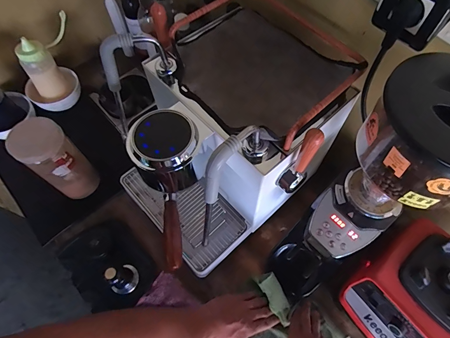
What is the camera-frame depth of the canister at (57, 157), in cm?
61.5
